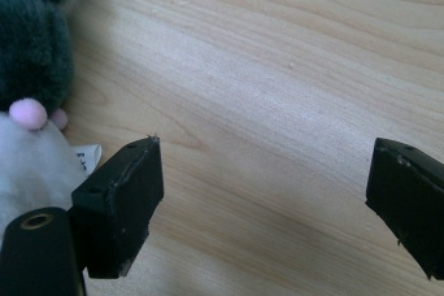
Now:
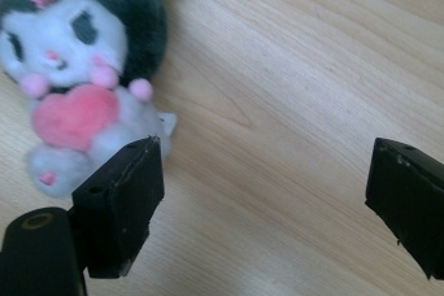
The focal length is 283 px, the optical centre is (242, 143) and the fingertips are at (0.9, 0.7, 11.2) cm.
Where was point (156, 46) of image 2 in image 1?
[43, 55]
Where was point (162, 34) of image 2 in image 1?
[52, 41]
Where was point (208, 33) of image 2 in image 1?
[136, 47]
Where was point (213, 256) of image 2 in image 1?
out of view
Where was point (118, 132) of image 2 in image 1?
out of view
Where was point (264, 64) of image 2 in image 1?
[207, 72]
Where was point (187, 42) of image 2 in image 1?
[112, 61]
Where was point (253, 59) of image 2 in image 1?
[194, 68]
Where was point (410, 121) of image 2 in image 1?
[399, 111]
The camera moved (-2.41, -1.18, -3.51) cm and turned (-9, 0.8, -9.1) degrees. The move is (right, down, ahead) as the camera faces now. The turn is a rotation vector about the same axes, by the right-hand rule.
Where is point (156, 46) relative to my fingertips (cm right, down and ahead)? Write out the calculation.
Same point in image 1: (43, 55)
Lens distortion: small
Without the rotation = (43, 55) rotated by (9, -0.8, 9.1) degrees = (43, -32)
Parallax in x = 43 − 156 = -113 px
Pixels from centre = 43 − 242 = -199 px
Depth = (focal length × move right − pixels from centre × move ahead) ÷ parallax = (283 × (-2.41) − (-199) × (-3.51)) ÷ (-113) = (-682.03 − 698.49) ÷ (-113) = -1380.52 ÷ (-113) = 12.2 cm
Right of the camera = (x − centre x) × depth ÷ focal length = (156 − 242) × 12.2 ÷ 283 = -3.7 cm
Down from the camera = (y − centre y) × depth ÷ focal length = (46 − 143) × 12.2 ÷ 283 = -4.2 cm
From the fingertips = (right, down, depth) − fingertips = (-3.7, -4.2, 12.2) − (0.9, 0.7, 11.2) = (-4.6, -4.9, 1.0) cm
Is that point where the fingertips would close? no
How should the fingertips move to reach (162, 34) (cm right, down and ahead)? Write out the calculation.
Same point in image 1: (52, 41)
Lens distortion: small
Without the rotation = (52, 41) rotated by (9, -0.8, 9.1) degrees = (54, -47)
Parallax in x = 54 − 162 = -108 px
Pixels from centre = 54 − 242 = -188 px
Depth = (focal length × move right − pixels from centre × move ahead) ÷ parallax = (283 × (-2.41) − (-188) × (-3.51)) ÷ (-108) = (-682.03 − 659.88) ÷ (-108) = -1341.91 ÷ (-108) = 12.4 cm
Right of the camera = (x − centre x) × depth ÷ focal length = (162 − 242) × 12.4 ÷ 283 = -3.5 cm
Down from the camera = (y − centre y) × depth ÷ focal length = (34 − 143) × 12.4 ÷ 283 = -4.8 cm
From the fingertips = (right, down, depth) − fingertips = (-3.5, -4.8, 12.4) − (0.9, 0.7, 11.2) = (-4.4, -5.5, 1.2) cm
Is that point where the fingertips would close? no
